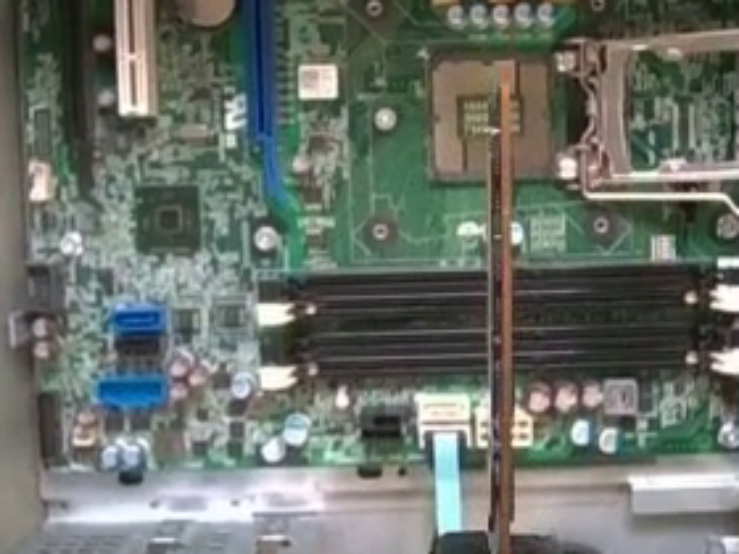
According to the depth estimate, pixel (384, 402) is 36.1 cm from the camera.
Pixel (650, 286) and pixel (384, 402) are 9.9 cm apart.
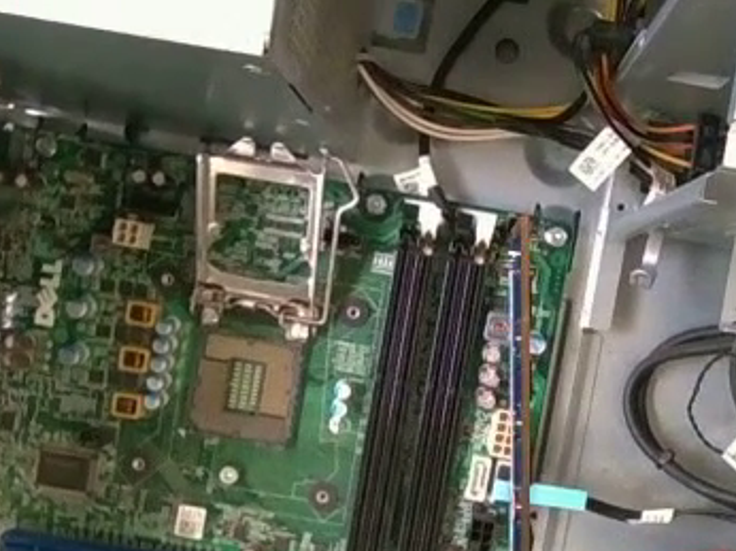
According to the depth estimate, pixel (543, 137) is 33.4 cm from the camera.
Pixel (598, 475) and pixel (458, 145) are 14.8 cm apart.
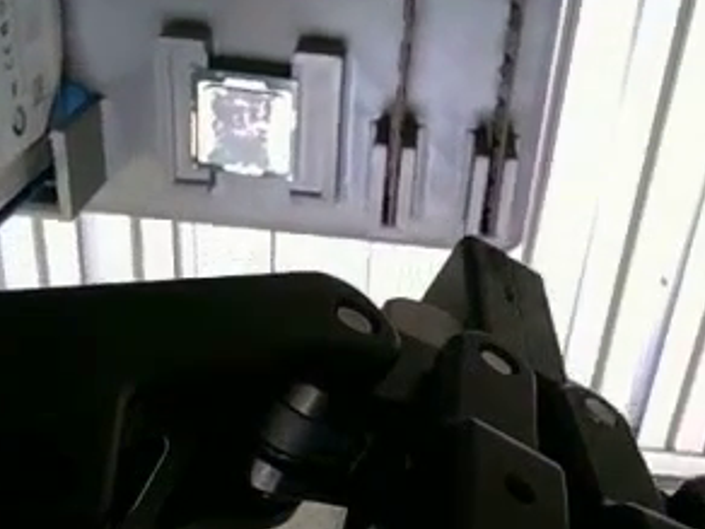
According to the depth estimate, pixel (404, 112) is 34.8 cm from the camera.
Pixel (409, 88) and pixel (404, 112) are 0.9 cm apart.
